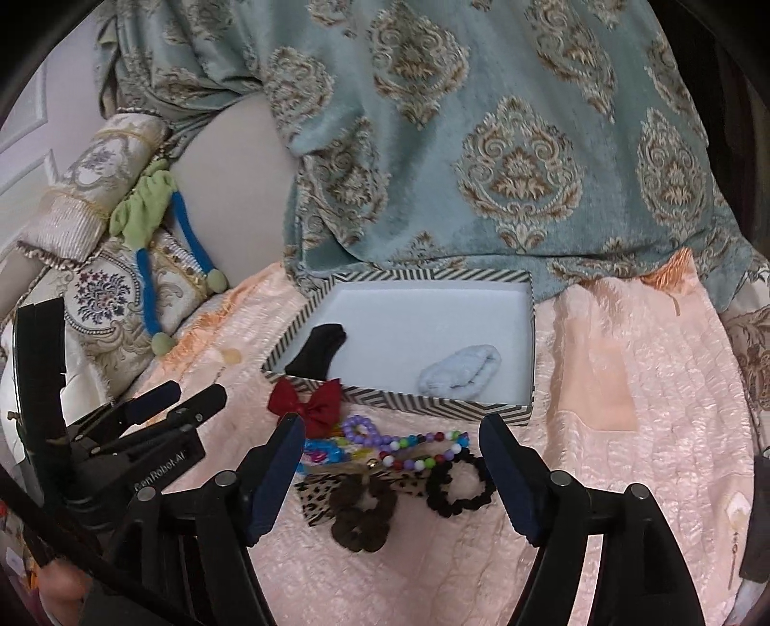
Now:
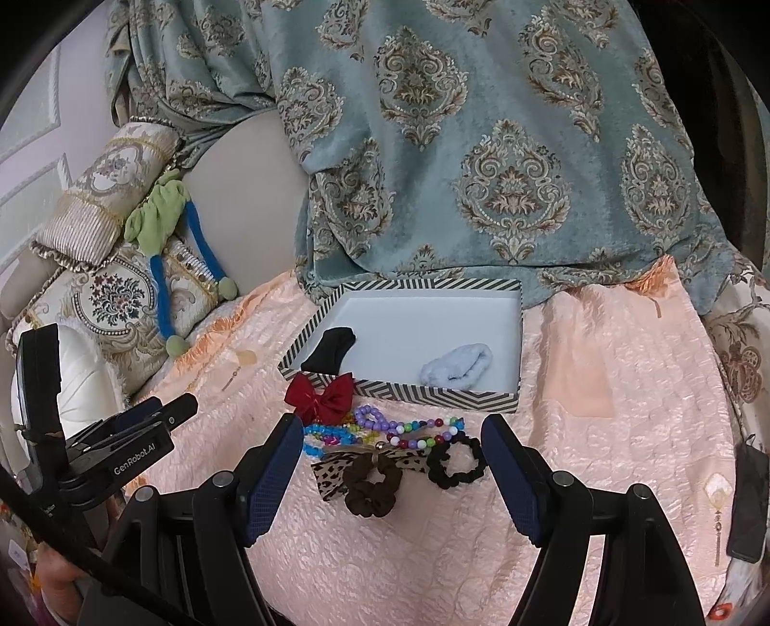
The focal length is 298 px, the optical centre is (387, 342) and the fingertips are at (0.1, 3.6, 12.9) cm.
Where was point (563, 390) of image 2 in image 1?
[581, 399]
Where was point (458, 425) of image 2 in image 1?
[462, 442]
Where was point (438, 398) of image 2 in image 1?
[439, 409]
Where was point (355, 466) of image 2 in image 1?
[343, 490]
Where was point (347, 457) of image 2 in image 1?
[334, 478]
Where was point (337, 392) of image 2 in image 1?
[323, 401]
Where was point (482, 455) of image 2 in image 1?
[488, 475]
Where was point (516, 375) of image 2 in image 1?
[529, 383]
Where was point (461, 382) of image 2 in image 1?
[466, 390]
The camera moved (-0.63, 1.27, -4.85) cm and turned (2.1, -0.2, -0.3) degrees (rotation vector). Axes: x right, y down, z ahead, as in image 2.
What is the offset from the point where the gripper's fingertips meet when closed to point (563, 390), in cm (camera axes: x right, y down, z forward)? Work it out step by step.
Same point in image 1: (581, 399)
Lens distortion: too large to triangulate
Estimated depth ≈ 29.0 cm
Right of the camera ≈ 19.8 cm
Down from the camera ≈ 5.4 cm
Offset = (right, down, depth) - fingertips = (19.8, 5.4, 29.0) - (0.1, 3.6, 12.9) = (19.7, 1.8, 16.1) cm
Between the fingers? no
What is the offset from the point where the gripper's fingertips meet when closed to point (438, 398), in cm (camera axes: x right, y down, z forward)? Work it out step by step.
Same point in image 1: (439, 409)
Lens distortion: small
With the camera's turn undone = (439, 409) rotated by (-2.1, 0.2, 0.3) degrees = (440, 421)
Disparity in y = 421 - 398 = 23 px
Pixels from centre = 421 - 342 = 79 px
Depth = (focal length * move down - pixels from centre * move ahead) / disparity = (298 * 1.27 - 79 * (-4.85)) / 23 = (378.46 - (-383.15)) / 23 = 761.61 / 23 = 33.1 cm
Right of the camera ≈ 5.8 cm
Down from the camera ≈ 6.5 cm
Offset = (right, down, depth) - fingertips = (5.8, 6.5, 33.1) - (0.1, 3.6, 12.9) = (5.7, 2.9, 20.2) cm
Between the fingers? no
